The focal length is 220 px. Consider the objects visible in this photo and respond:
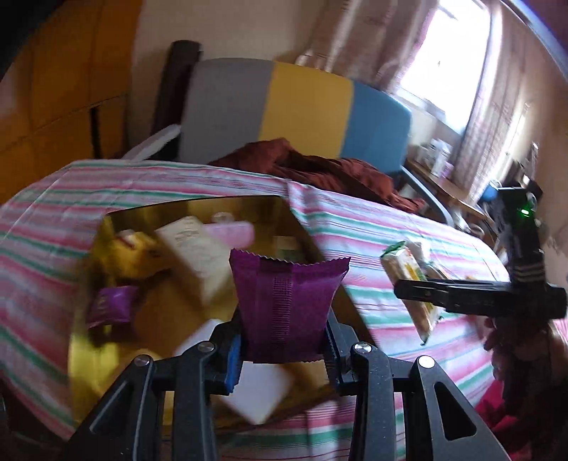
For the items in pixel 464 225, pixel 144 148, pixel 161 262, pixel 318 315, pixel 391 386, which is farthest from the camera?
pixel 464 225

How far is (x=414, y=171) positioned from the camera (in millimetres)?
1100

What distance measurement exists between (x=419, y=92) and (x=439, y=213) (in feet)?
3.247

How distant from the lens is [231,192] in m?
0.413

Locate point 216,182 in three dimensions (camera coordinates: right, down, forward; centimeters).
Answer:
(-13.9, -14.1, 43.2)

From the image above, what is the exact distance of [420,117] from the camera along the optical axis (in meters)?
1.061

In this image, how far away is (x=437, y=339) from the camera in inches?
9.88

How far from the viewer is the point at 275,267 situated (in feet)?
0.293

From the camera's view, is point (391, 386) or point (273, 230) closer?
point (391, 386)

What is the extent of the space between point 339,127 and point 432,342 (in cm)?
93.6

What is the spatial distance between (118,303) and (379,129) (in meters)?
1.148

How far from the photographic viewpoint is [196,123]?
819 mm

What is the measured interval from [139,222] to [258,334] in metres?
0.274

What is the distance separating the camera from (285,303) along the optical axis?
0.088 meters

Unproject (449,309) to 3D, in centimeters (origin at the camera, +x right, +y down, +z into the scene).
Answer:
(11.9, 4.3, 11.9)

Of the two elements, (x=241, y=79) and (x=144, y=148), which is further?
(x=241, y=79)

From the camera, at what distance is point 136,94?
84.3cm

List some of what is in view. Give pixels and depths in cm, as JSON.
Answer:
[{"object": "gold box", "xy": [231, 209], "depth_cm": 31.8}, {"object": "grey-yellow-blue chair", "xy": [302, 106], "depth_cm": 81.6}, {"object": "brown garment", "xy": [320, 170], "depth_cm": 60.8}, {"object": "white packet", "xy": [199, 255], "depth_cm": 21.4}, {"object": "purple snack packet", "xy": [286, 305], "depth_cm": 8.8}]
